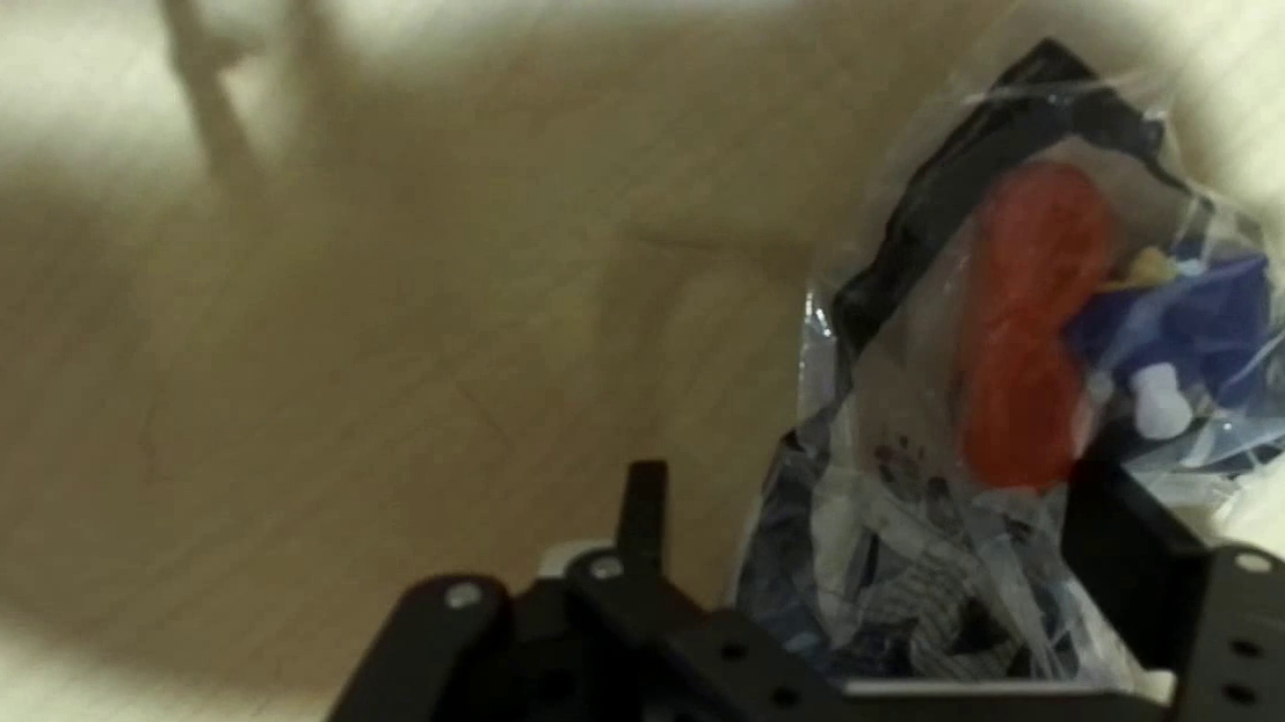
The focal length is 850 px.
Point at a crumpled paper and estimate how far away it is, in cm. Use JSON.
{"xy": [1019, 336], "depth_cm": 14.4}
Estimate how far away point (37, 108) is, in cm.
19.5
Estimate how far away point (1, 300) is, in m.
0.214
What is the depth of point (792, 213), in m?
0.189
